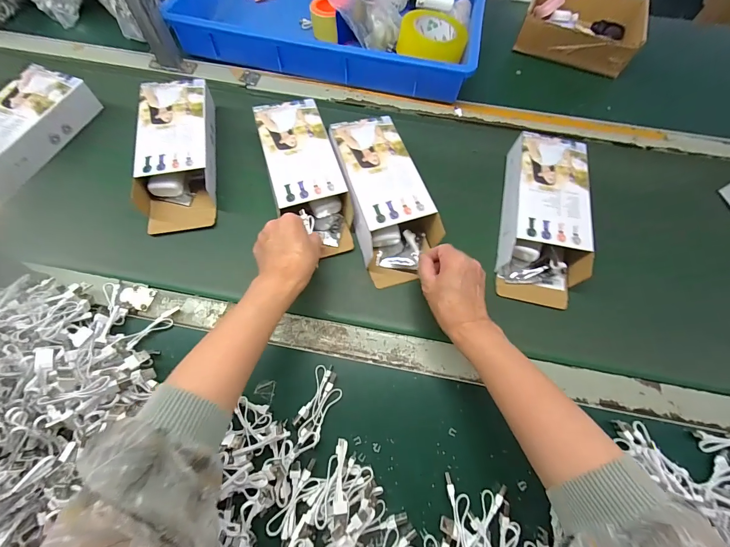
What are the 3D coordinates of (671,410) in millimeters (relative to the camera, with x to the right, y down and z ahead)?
(360, 161, 390)

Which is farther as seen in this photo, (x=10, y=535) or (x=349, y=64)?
(x=349, y=64)

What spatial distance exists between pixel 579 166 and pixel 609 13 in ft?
1.578

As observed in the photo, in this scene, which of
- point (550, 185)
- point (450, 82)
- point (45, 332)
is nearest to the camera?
point (45, 332)

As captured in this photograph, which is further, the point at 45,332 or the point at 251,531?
the point at 45,332

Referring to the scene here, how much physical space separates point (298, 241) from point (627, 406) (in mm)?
432

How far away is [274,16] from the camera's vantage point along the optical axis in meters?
0.682

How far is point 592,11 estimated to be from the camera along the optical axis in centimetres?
70.7

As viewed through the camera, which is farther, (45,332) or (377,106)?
(377,106)

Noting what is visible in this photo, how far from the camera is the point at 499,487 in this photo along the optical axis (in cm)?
35.5

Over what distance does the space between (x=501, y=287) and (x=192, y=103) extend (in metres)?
0.538

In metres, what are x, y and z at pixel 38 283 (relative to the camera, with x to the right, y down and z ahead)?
(-0.412, 0.013, 0.418)

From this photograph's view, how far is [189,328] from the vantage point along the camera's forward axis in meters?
0.425

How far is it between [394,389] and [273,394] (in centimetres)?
14.4

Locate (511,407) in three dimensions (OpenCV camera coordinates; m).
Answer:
(0.134, 0.123, 0.304)

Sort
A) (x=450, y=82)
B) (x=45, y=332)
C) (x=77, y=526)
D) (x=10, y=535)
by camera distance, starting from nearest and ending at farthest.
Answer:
(x=77, y=526), (x=10, y=535), (x=45, y=332), (x=450, y=82)

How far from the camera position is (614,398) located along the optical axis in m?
0.397

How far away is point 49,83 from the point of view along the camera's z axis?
20.43 inches

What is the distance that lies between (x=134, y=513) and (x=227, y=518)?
15.2 centimetres

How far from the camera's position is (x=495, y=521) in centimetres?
34.0

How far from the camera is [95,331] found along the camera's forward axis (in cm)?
38.1

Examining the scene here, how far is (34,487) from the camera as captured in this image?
29.1 centimetres

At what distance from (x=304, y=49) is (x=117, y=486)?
0.629 metres
